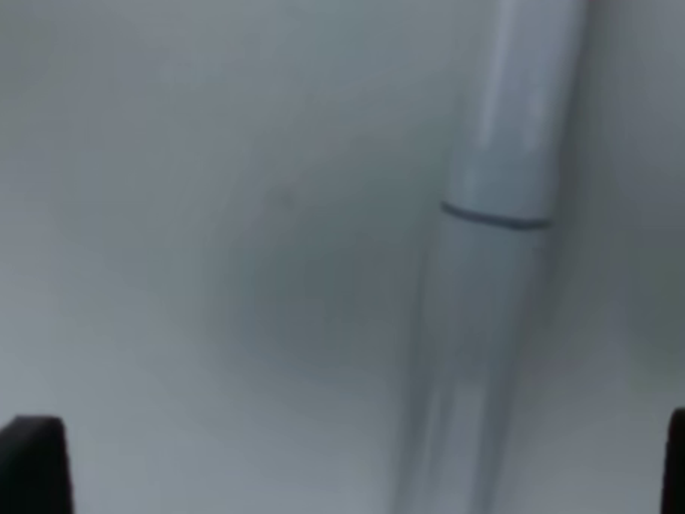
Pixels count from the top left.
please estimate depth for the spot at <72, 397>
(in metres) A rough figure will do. 0.17 metres
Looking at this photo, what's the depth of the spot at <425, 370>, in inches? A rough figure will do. 6 inches
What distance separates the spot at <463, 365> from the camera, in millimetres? 156 millimetres
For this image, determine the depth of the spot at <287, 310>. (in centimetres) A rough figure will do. 16 centimetres
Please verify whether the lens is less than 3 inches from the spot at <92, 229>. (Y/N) N
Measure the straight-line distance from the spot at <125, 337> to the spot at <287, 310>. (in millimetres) 30 millimetres
